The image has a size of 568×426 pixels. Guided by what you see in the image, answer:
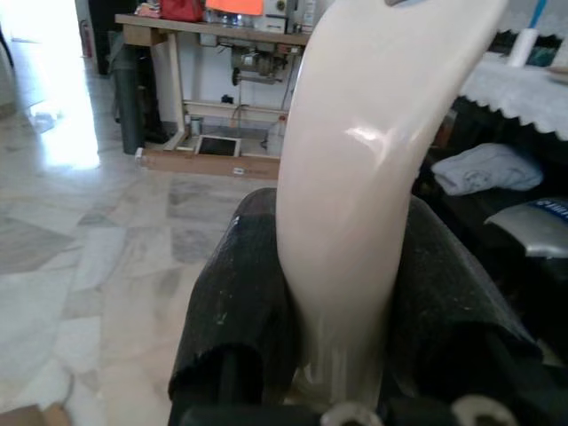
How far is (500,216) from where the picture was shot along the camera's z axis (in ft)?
2.710

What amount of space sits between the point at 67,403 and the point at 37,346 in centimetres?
19.6

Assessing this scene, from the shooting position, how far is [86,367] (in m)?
0.893

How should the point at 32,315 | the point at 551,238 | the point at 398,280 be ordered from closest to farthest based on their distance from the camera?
the point at 398,280
the point at 551,238
the point at 32,315

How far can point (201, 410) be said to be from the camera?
89 mm

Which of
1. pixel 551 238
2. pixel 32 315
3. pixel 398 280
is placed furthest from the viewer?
pixel 32 315

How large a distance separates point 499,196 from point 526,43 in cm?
46.0

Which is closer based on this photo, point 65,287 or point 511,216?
point 511,216

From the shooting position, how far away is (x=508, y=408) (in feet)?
0.270

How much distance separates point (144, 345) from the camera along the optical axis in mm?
959

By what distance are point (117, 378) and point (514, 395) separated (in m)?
0.997

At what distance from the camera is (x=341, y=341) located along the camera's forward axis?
0.065 meters

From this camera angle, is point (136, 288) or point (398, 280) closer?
point (398, 280)

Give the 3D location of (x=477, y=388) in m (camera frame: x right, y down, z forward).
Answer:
(0.046, 0.043, 0.086)

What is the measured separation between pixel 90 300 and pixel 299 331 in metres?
1.189

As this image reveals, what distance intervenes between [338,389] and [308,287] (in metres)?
0.024

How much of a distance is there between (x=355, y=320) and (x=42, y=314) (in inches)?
47.50

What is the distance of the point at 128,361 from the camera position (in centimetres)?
91.7

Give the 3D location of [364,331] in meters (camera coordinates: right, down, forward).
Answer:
(0.014, 0.022, 0.065)

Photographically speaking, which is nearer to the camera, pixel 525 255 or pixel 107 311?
pixel 525 255

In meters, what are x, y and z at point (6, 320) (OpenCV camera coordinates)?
(-0.761, 0.308, 0.983)

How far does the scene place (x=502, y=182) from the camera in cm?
93.8

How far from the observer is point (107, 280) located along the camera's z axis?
1.154 m
